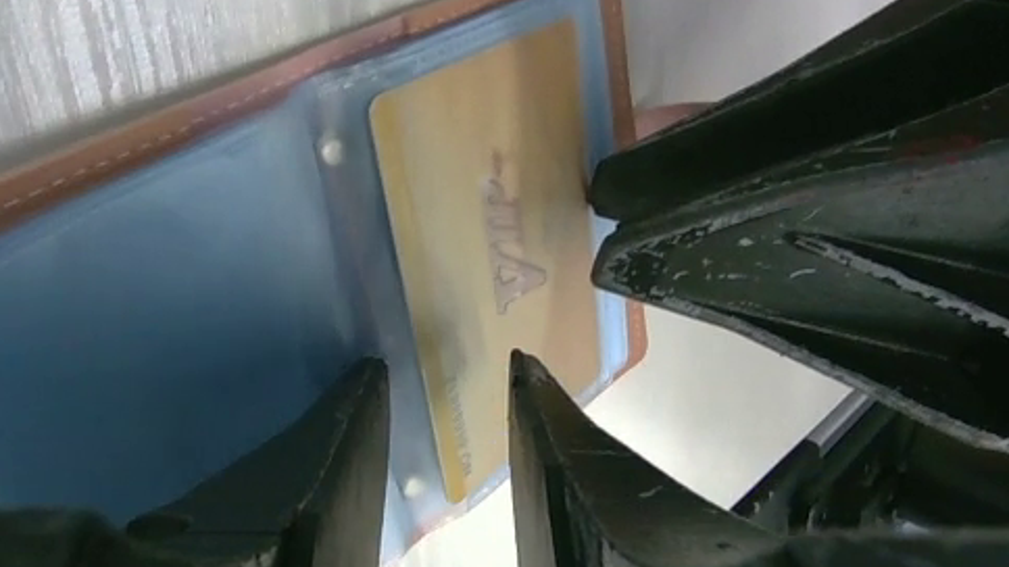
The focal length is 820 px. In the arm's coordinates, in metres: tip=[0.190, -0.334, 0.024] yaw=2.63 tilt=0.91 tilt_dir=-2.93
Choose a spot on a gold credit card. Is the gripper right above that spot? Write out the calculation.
Gold credit card: pixel (493, 249)
Spot straight below the gripper: (424, 365)
Error right in the picture ≈ 0.018 m
Error up in the picture ≈ 0.019 m
Picture right, in the arm's axes = (cos(yaw), sin(yaw)) = (cos(2.63), sin(2.63)) = (-0.872, 0.490)
Picture up, in the arm's axes = (-sin(yaw), cos(yaw)) = (-0.490, -0.872)
Move = error right · picture right + error up · picture up = 0.018 · (-0.872, 0.490) + 0.019 · (-0.490, -0.872) = (-0.025, -0.008) m
Goal = tip + move = (0.190, -0.334) + (-0.025, -0.008) = (0.165, -0.342) m
Distance to move = √((-0.025)² + (-0.008)²) = 0.026 m
Lined up (within 0.02 m)? 0.026 ≥ 0.02, so no
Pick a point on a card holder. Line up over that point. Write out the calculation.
Card holder: pixel (96, 332)
Spot straight below the gripper: (424, 365)
Error right in the picture ≈ -0.058 m
Error up in the picture ≈ 0.023 m
Picture right, in the arm's axes = (cos(yaw), sin(yaw)) = (cos(2.63), sin(2.63)) = (-0.872, 0.490)
Picture up, in the arm's axes = (-sin(yaw), cos(yaw)) = (-0.490, -0.872)
Move = error right · picture right + error up · picture up = -0.058 · (-0.872, 0.490) + 0.023 · (-0.490, -0.872) = (0.039, -0.048) m
Goal = tip + move = (0.190, -0.334) + (0.039, -0.048) = (0.229, -0.382) m
Distance to move = √(0.039² + (-0.048)²) = 0.062 m
Lined up already (within 0.02 m)? 0.062 ≥ 0.02, so no
